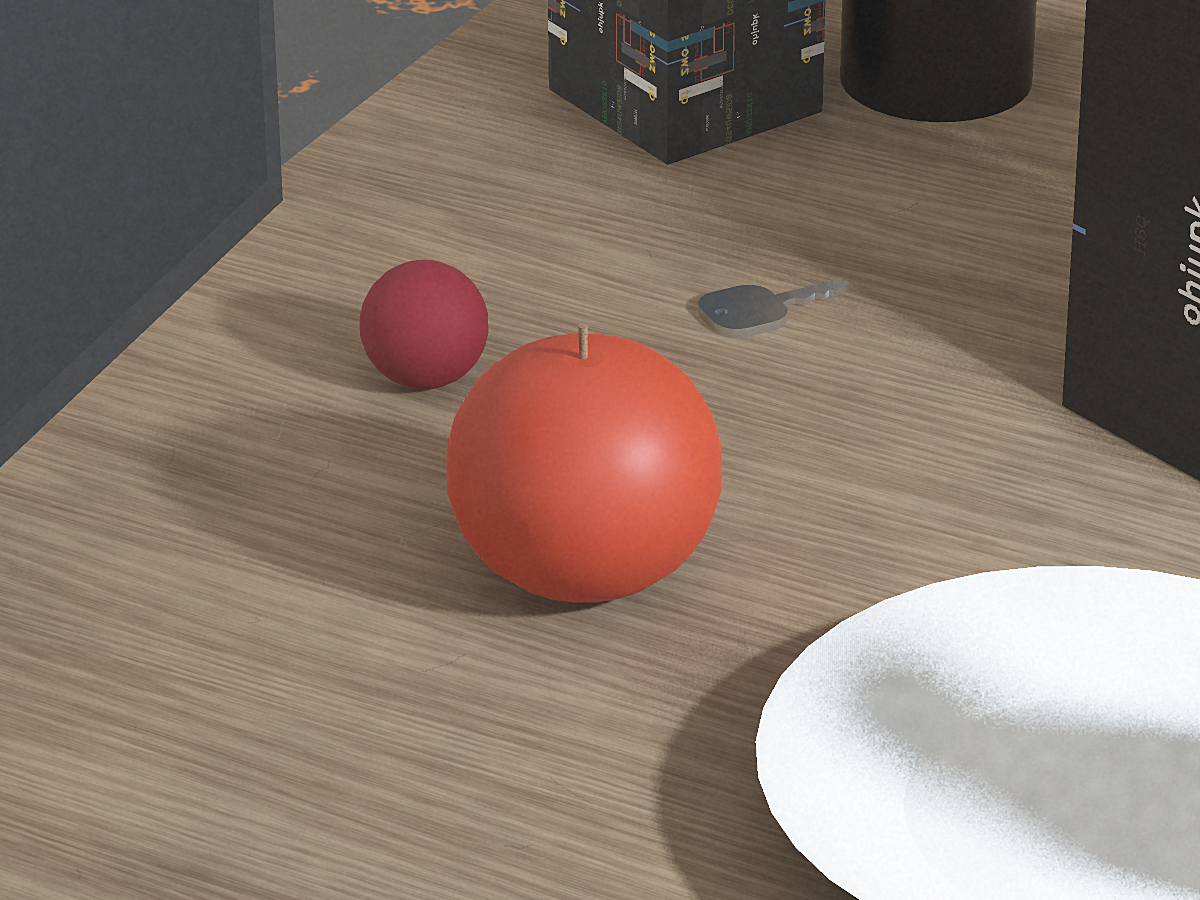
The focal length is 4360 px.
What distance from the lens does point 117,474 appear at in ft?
4.290

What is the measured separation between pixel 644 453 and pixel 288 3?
7.014 ft

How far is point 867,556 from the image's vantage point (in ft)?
4.158

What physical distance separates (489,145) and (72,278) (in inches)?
15.84

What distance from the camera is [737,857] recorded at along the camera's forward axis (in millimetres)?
1145

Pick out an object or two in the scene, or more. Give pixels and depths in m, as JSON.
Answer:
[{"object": "key", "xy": [758, 307], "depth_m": 1.385}]

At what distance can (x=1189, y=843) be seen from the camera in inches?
44.97

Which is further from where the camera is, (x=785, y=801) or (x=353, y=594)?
(x=353, y=594)

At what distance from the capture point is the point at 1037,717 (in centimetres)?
119.1

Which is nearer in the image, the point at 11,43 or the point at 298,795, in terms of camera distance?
the point at 11,43

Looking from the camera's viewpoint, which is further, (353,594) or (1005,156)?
(1005,156)

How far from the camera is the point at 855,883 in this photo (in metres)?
1.100

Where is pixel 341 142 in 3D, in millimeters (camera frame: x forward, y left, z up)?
(1489, 88, 105)

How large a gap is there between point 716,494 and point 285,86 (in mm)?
1989

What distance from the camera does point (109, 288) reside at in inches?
44.12

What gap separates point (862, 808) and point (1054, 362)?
10.11 inches

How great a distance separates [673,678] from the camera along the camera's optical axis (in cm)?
121.5

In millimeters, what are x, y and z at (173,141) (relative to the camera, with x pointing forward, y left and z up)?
(1136, 111, 80)
